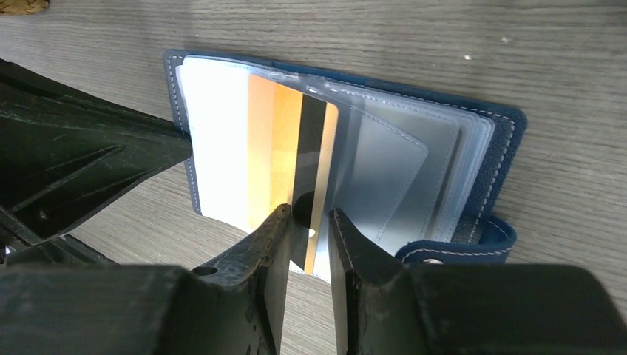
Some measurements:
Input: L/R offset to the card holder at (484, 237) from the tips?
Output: right 70 mm
